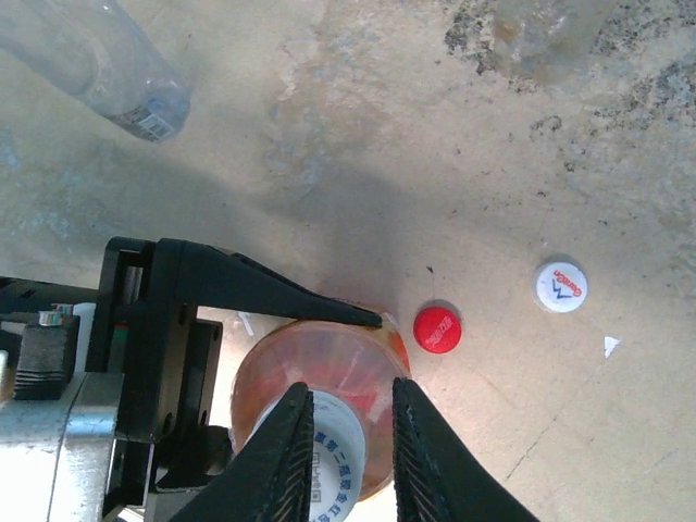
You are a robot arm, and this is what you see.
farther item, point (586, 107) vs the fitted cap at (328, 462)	point (586, 107)
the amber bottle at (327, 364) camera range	14.2 cm
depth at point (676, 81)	28.3 cm
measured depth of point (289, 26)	30.2 cm
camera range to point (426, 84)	29.3 cm
